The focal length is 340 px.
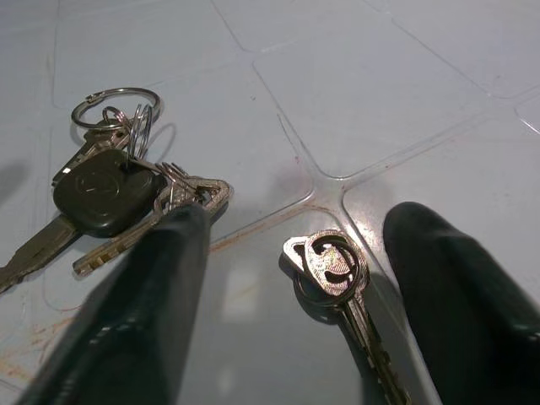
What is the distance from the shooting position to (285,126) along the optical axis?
0.160 metres

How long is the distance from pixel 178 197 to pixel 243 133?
4.6 cm

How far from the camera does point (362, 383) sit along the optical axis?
0.090 meters

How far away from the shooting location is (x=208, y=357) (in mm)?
96

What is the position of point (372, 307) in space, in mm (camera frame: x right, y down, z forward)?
(32, 34, 105)

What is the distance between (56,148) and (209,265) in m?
0.097

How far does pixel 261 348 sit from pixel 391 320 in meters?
0.040

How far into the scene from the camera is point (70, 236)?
0.120 metres

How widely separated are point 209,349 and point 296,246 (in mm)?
42

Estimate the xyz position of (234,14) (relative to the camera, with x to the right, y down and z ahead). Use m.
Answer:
(-0.024, -0.127, 0.240)

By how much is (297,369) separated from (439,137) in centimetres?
11.7

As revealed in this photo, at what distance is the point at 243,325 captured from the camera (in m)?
0.102

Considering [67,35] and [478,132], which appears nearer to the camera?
[478,132]

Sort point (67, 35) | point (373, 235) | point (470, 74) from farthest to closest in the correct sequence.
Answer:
point (67, 35) → point (470, 74) → point (373, 235)

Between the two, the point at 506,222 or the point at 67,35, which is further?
the point at 67,35

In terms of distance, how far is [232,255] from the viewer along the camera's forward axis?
117 mm

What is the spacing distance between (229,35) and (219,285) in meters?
0.171

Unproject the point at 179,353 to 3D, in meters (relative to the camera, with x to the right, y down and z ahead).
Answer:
(-0.020, 0.036, 0.078)

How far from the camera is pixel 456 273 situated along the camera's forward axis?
0.068 metres

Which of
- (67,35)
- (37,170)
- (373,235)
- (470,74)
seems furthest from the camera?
(67,35)

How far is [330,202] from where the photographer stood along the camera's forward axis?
0.131 meters

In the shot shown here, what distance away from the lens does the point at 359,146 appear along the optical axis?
150 millimetres

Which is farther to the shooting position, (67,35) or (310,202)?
(67,35)
